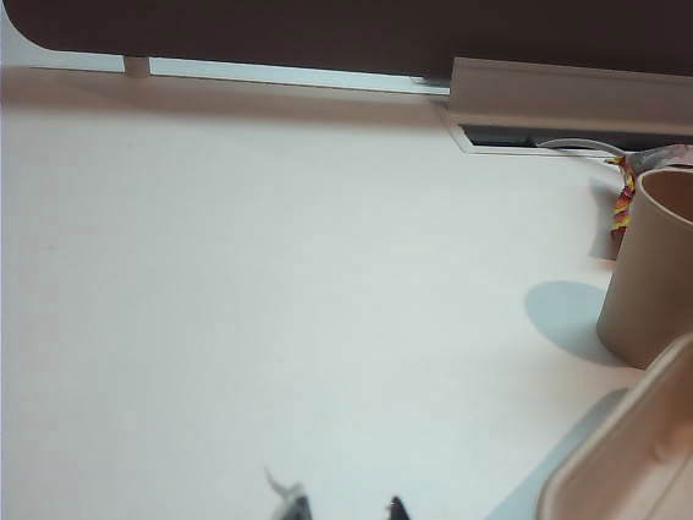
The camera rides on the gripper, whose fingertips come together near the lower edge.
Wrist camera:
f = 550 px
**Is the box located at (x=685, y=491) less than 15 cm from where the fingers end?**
Nope.

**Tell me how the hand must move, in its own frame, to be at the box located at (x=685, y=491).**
13.6 cm right, then 12.0 cm down, then 11.4 cm forward.

